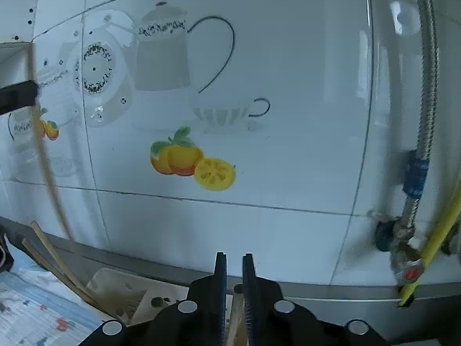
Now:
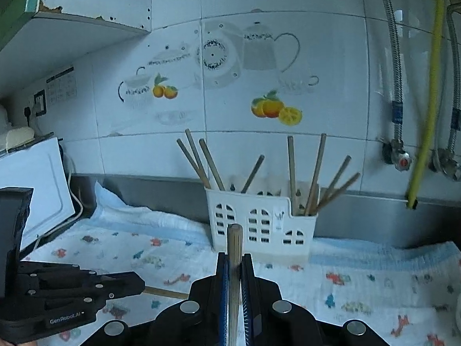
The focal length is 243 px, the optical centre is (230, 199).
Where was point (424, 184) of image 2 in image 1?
[429, 270]
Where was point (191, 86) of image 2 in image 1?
[72, 121]
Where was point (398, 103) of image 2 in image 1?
[422, 162]
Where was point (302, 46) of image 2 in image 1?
[240, 40]
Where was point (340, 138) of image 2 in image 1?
[305, 213]
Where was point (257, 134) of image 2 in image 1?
[163, 201]
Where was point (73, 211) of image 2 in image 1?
out of view
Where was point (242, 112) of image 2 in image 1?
[139, 164]
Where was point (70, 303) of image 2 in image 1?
moved
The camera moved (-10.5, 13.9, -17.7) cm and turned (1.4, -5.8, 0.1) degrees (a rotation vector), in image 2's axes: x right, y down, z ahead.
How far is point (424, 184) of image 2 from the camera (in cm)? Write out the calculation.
Match in image 1: (429, 270)
Lens distortion: too large to triangulate
Depth by eye ≈ 39.2 cm
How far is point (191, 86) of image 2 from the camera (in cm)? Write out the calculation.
Match in image 1: (72, 121)
Lens distortion: too large to triangulate
Depth by eye ≈ 46.5 cm
